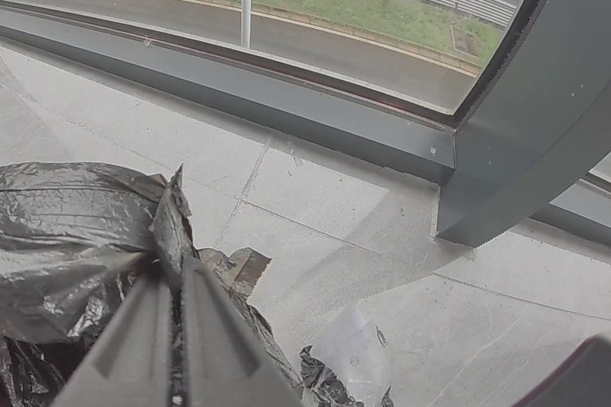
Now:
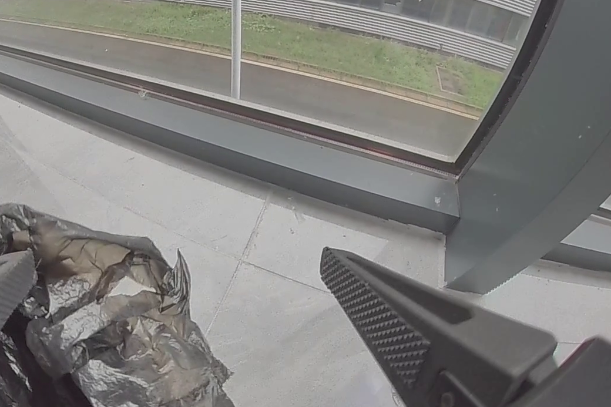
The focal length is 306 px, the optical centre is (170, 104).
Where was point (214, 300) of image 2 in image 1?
[214, 236]
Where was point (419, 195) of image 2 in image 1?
[416, 145]
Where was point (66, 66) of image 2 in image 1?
[73, 18]
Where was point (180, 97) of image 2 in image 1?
[184, 44]
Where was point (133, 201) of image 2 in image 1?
[139, 145]
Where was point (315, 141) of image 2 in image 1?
[314, 87]
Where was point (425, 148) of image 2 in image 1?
[424, 100]
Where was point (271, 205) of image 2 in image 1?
[270, 148]
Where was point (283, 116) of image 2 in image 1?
[283, 63]
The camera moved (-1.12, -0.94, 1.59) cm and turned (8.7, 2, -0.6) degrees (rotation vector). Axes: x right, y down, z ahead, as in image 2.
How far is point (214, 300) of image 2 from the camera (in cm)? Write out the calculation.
In image 1: (214, 236)
Lens distortion: too large to triangulate
Depth ≈ 30.7 cm
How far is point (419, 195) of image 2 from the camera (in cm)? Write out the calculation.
In image 1: (416, 145)
Lens distortion: too large to triangulate
Depth ≈ 30.4 cm
